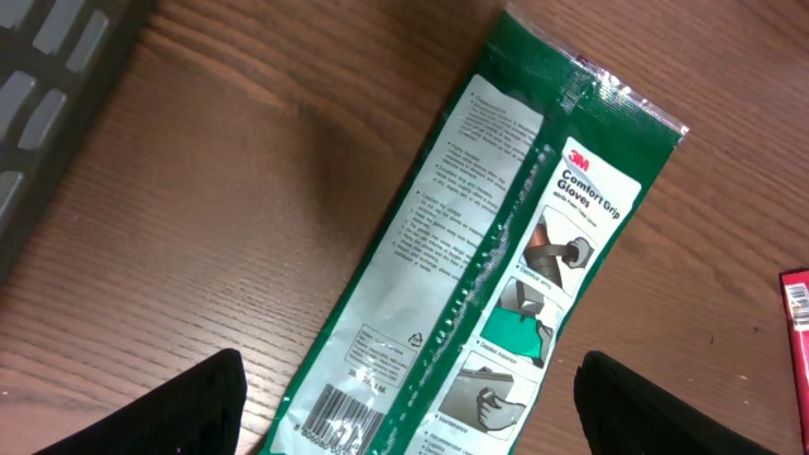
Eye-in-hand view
does the gripper need to shift left to line up with the packet located at (549,145)
No
How far does the hand need to go straight ahead to be even with the packet located at (549,145) (centimeters)? A rough figure will do.
17 centimeters
